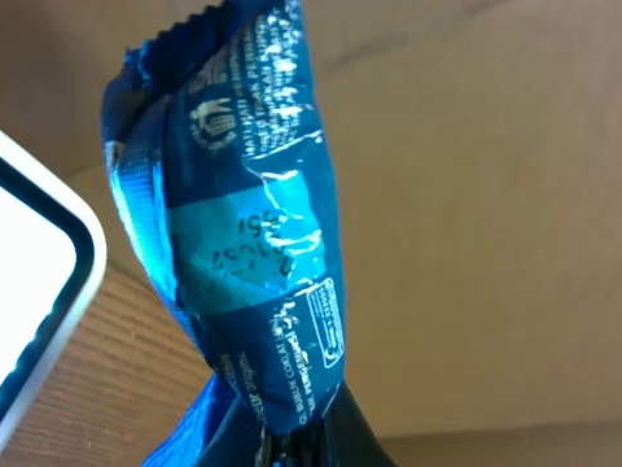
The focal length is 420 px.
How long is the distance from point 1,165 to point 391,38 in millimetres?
141

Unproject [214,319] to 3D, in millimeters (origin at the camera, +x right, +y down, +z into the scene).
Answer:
(-14, 13, 61)

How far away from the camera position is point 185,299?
61 millimetres

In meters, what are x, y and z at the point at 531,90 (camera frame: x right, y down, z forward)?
(0.095, -0.062, 0.183)

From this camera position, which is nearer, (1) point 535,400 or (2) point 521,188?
(2) point 521,188

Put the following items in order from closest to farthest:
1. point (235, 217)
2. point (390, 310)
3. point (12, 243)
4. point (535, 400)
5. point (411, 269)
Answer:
point (235, 217) < point (12, 243) < point (411, 269) < point (390, 310) < point (535, 400)

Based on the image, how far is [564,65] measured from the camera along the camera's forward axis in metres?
0.174

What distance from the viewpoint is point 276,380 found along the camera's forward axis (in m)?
0.062

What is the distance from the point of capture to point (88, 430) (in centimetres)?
21.6

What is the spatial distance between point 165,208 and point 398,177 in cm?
18.0

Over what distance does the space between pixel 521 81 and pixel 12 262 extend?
200 millimetres

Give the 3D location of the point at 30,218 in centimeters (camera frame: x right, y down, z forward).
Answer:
(-8.4, -0.4, 12.2)

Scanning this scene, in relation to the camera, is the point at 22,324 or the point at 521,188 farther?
the point at 521,188

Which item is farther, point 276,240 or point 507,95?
point 507,95

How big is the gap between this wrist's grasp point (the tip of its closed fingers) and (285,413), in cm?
3.3

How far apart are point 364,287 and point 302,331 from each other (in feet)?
0.848

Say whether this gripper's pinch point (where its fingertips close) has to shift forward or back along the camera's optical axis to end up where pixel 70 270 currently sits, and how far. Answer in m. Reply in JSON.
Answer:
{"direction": "forward", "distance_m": 0.038}

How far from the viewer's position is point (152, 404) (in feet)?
0.861

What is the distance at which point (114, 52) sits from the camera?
0.552 feet

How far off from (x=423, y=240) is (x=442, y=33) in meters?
0.136

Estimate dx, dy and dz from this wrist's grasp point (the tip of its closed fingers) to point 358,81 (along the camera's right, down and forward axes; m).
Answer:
(0.024, -0.099, 0.085)

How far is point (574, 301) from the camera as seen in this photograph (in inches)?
12.94

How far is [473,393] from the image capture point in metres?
0.508

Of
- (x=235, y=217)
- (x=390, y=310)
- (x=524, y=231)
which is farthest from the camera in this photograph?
(x=390, y=310)

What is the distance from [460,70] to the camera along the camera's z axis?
0.176 meters

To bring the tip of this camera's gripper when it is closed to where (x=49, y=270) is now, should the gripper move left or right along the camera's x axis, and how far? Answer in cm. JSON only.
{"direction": "left", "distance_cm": 7.8}

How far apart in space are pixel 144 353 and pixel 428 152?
211mm
